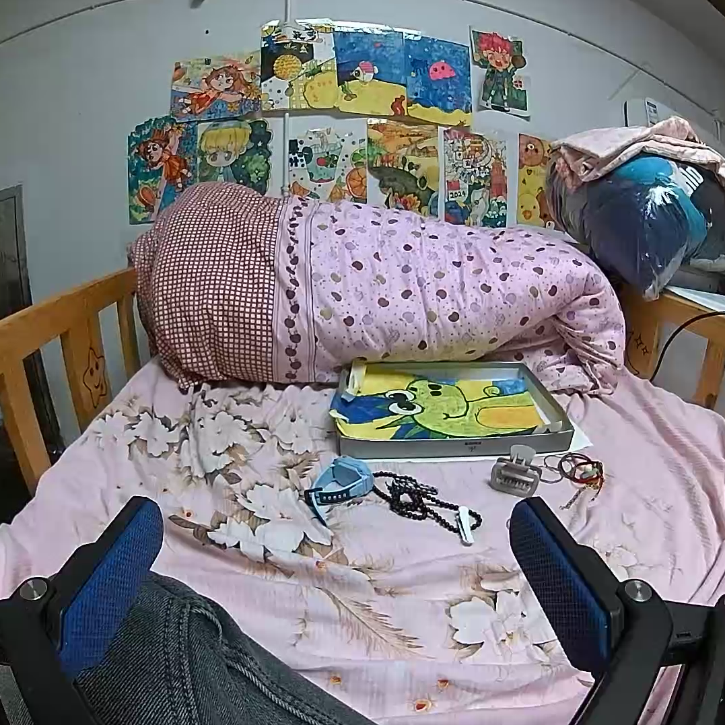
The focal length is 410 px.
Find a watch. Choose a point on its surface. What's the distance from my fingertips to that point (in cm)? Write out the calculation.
Where the fingertips would meet: at (331, 490), depth ≈ 13.1 cm
Watch: at (340, 485), depth ≈ 48.6 cm
Ahead = object depth − fingertip depth = 48.6 − 13.1 = 35.5 cm
Right of the fingertips ≈ 1.1 cm
Down from the fingertips ≈ 8.8 cm
Total distance = √(ahead² + right² + down²) = √(35.5² + 1.1² + 8.8²) = 36.6 cm
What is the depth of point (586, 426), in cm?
58.0
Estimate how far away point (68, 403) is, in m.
1.42
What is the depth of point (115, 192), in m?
1.16
